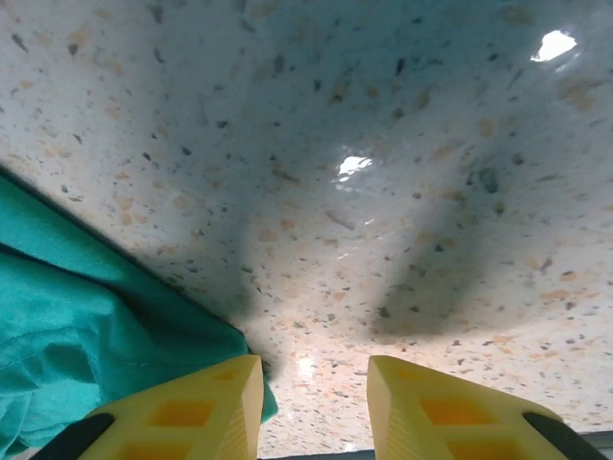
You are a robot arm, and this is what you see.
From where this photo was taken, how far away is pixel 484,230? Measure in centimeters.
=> about 6.8 centimeters
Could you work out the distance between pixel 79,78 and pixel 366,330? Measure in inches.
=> about 3.2 inches
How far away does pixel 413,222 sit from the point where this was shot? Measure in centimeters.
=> about 6.9 centimeters
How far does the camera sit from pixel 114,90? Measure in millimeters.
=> about 62 millimeters
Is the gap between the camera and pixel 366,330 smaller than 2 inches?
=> no
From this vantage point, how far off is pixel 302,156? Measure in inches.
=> about 2.5 inches
